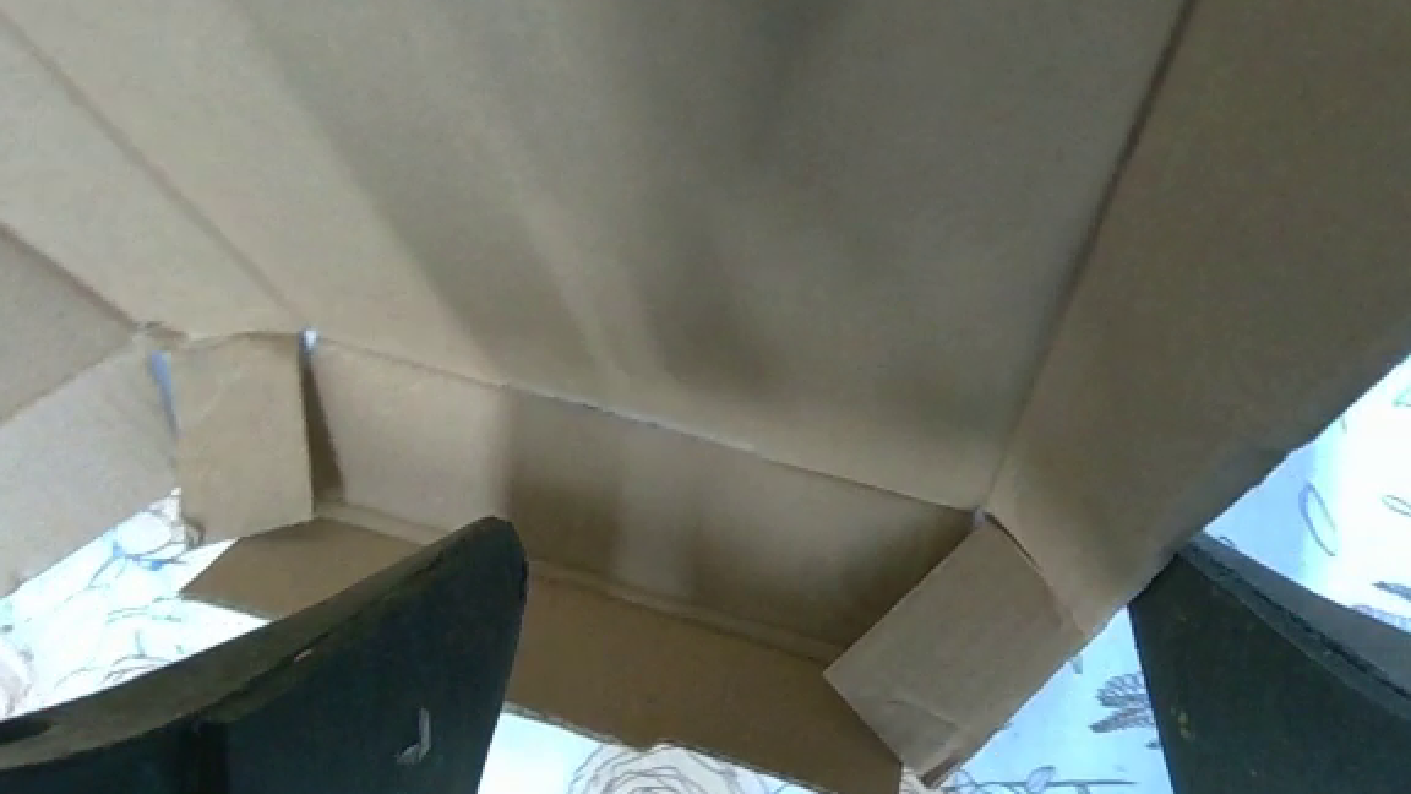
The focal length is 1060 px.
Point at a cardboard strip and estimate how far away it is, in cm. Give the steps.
Pixel: (243, 454)
Edges: (232, 336), (250, 531)
Size in pixels = √((250 − 232)² + (531 − 336)²) = 196 px
True size ≈ 3.7 cm
Depth = focal length × true size ÷ size in pixels = 1060 × 3.7 ÷ 196 = 20.0 cm
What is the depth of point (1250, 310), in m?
0.092
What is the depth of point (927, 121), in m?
0.095
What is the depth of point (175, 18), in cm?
11.5
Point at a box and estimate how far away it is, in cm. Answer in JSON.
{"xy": [777, 197], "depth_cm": 11.3}
